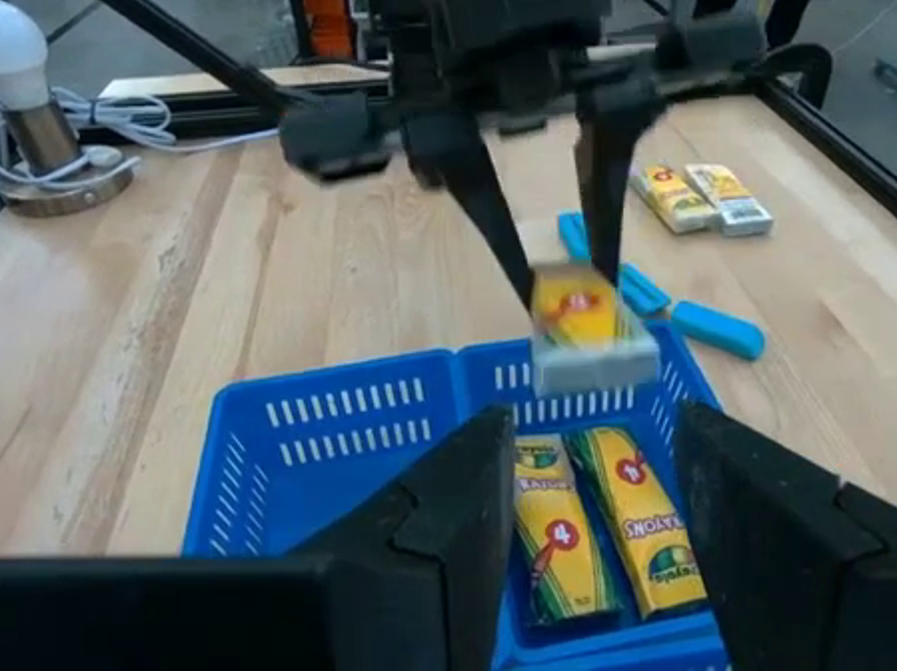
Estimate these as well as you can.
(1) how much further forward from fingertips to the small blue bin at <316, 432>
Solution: 0.188m
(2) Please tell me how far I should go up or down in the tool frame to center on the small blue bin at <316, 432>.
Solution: down 0.115m
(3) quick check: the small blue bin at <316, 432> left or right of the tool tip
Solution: left
